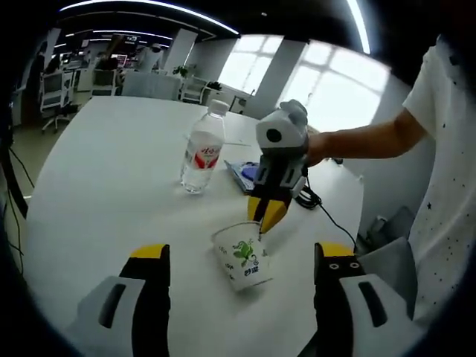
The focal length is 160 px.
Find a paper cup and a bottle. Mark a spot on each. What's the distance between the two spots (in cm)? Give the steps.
Paper cup: at (240, 252), depth ≈ 16.7 cm
Bottle: at (207, 137), depth ≈ 23.7 cm
Gap across the image ≈ 16.0 cm
Depth gap = 23.7 - 16.7 = 7.0 cm
Total distance = sqrt(gap across the image^2 + depth gap^2) = sqrt(16.0^2 + 7.0^2) = 17.5 cm
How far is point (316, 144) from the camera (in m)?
0.271
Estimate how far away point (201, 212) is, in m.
0.265
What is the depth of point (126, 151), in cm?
30.0
